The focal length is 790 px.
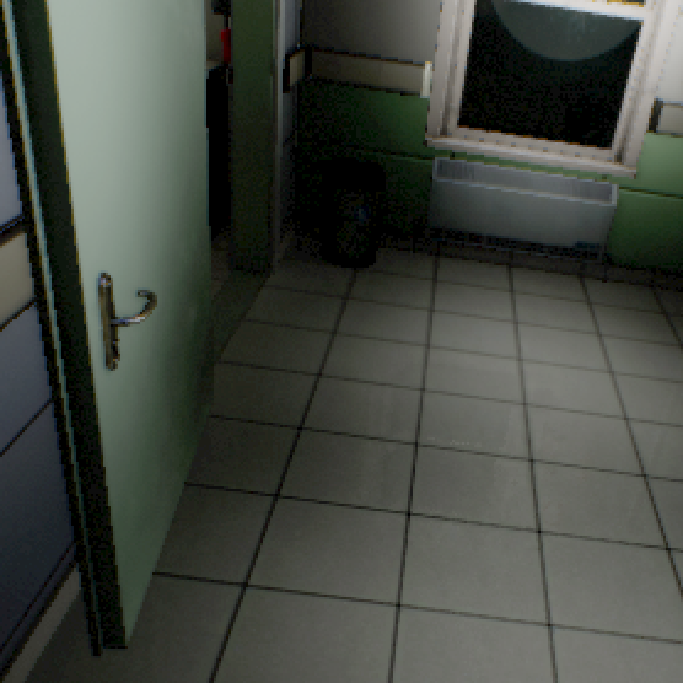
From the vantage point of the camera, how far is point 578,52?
5096 mm

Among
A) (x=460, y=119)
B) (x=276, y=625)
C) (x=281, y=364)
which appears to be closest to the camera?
(x=276, y=625)

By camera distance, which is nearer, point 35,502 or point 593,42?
point 35,502

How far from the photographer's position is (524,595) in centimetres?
251

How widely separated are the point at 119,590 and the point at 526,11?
4.30m

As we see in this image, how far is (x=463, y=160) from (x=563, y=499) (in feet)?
9.42

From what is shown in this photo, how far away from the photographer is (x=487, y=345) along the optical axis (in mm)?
4329

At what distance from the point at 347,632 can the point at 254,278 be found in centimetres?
281

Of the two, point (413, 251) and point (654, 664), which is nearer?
point (654, 664)

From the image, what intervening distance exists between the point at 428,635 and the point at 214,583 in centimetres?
71

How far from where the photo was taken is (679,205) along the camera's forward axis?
17.1 ft

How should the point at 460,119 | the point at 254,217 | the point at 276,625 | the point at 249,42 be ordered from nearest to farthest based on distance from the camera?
the point at 276,625
the point at 249,42
the point at 254,217
the point at 460,119

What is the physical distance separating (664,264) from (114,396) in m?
4.43

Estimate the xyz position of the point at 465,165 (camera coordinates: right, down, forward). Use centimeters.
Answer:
(82, -108, 530)

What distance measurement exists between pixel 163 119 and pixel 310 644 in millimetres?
1547

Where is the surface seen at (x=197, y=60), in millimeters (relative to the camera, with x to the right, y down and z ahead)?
(-439, -862, 2803)

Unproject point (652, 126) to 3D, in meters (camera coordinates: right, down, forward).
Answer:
(1.94, -1.29, 5.02)

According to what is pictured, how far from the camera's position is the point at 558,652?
7.49 feet

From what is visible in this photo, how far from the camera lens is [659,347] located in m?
4.51

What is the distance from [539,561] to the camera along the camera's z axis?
2.68 m

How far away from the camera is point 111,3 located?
6.17 feet

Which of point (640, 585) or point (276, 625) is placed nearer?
point (276, 625)

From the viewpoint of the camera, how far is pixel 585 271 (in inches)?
215
